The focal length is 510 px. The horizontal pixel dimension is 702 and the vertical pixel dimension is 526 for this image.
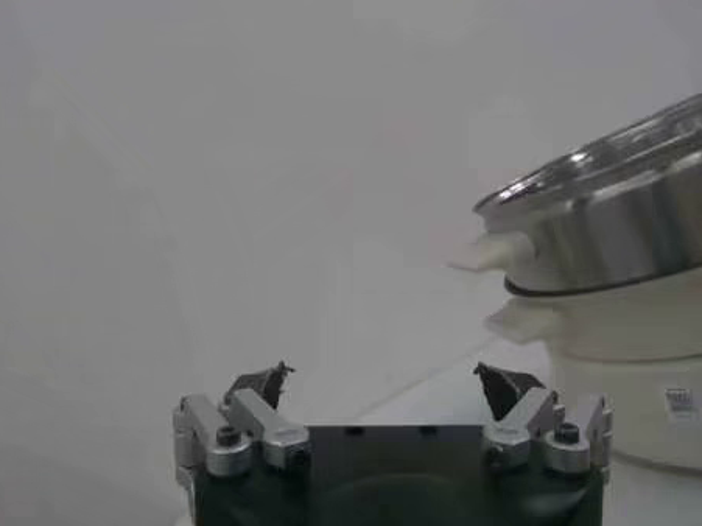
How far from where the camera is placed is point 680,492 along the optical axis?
29.6 cm

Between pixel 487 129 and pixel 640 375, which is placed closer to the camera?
pixel 640 375

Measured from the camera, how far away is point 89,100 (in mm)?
571

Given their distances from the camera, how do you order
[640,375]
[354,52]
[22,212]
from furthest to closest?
[354,52]
[22,212]
[640,375]

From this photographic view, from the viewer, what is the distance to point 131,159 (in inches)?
23.10

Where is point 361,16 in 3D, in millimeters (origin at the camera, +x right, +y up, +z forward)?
(14, 322, 665)

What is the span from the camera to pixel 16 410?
0.565m

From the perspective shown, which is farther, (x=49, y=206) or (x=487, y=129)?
(x=487, y=129)

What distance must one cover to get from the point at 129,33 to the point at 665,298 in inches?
23.29

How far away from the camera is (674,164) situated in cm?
26.3

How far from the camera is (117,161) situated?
58.3cm

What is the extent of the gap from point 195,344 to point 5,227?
240 mm

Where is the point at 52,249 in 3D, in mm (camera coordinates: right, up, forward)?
(-331, 15, 567)

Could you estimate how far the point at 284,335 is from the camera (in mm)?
656

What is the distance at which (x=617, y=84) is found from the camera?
78.4 cm

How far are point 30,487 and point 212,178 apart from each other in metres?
0.404

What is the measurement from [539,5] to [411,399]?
598 mm

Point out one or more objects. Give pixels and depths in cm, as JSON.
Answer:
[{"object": "steamer", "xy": [696, 204], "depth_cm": 26.0}]
